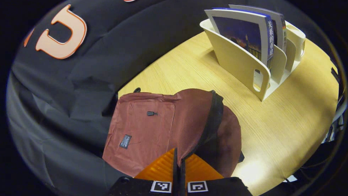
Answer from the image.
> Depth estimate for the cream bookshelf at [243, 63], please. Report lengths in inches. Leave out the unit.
8.4
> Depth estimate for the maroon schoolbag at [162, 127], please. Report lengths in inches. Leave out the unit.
10.5
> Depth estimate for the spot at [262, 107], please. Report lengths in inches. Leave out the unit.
8.8
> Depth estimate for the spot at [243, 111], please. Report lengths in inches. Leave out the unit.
9.8
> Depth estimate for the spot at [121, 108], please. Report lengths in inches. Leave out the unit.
13.5
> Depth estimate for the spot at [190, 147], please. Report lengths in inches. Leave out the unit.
4.4
